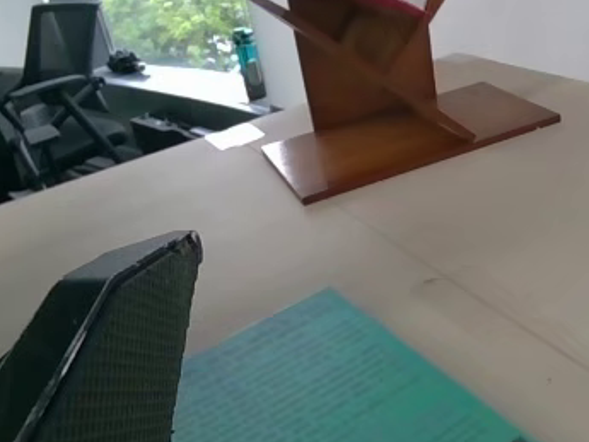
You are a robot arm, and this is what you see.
The spot at pixel (309, 383) has a depth from the camera of 38 centimetres.
Between the spot at pixel (301, 210) and the spot at pixel (335, 437), the distance is 30 centimetres.
Measured in 3D, the distance from the spot at pixel (398, 191) to the spot at pixel (482, 374) is 25 centimetres.
Depth-wise, the spot at pixel (506, 279) exceeds the spot at pixel (482, 374) by 6 centimetres.
When the spot at pixel (398, 191) and the spot at pixel (253, 393) are compared by distance to the camera, the closer is the spot at pixel (253, 393).
The distance from the camera to the spot at pixel (301, 210) comes out to 61 centimetres.
The straight-line distance between the spot at pixel (253, 393) and the spot at pixel (506, 279) is 19 centimetres.
Seen from the camera, the spot at pixel (335, 437) lies at a depth of 34 centimetres.
